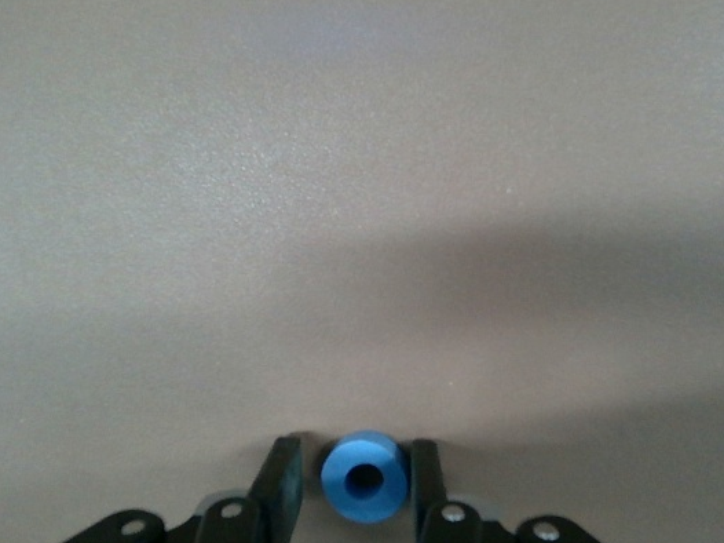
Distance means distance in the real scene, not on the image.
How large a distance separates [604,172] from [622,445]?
0.08 metres

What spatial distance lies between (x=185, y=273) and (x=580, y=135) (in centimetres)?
11.9

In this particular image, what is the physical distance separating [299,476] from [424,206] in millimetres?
87

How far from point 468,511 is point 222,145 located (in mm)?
117

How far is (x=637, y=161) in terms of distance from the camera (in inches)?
5.43

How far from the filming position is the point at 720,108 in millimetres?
133

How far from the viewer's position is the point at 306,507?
0.16m

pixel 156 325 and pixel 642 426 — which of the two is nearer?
pixel 642 426

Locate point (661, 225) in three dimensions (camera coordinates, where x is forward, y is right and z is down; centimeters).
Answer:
(13.8, 8.0, -1.2)

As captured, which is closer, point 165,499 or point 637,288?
point 637,288

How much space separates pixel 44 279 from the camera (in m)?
0.17

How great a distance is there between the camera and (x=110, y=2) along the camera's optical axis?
0.515 feet

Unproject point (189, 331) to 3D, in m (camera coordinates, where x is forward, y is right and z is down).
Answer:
(0.163, -0.052, 0.018)

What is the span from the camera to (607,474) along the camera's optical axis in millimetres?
147

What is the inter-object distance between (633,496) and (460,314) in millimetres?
72

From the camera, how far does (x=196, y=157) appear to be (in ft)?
0.52

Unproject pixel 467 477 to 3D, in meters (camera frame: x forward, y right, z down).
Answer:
(0.153, 0.031, 0.060)

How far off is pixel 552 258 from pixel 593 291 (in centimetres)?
1.5

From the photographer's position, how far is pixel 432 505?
11.8 cm

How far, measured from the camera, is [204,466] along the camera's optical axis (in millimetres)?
166

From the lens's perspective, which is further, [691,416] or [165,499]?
[165,499]
